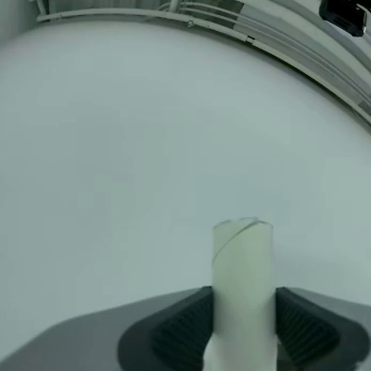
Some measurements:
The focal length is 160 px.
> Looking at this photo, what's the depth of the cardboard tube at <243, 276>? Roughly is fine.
About 0.09 m from the camera.
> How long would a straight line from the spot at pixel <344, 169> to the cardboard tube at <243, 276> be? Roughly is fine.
Roughly 0.64 m.
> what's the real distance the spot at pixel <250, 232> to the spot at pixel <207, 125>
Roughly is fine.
About 0.35 m, straight-line.
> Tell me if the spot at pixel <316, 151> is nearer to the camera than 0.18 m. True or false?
False
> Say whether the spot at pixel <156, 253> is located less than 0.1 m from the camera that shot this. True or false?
False
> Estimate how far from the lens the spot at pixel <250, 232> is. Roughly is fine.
The spot at pixel <250, 232> sits about 0.10 m away.
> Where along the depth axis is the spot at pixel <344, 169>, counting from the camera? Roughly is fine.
Approximately 0.41 m.
